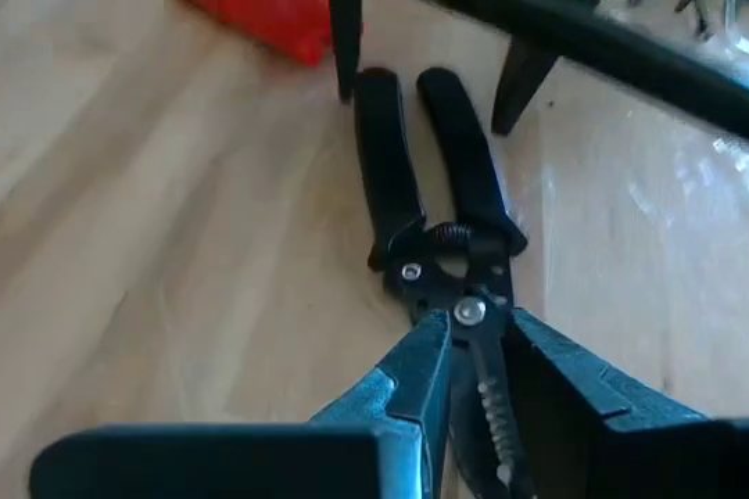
the handles at (404, 154) lateral side relative to the gripper: left
the handles at (404, 154) vert. offset from the gripper axis, wrist cam: up 3 centimetres
the handles at (404, 154) camera depth: 16 centimetres
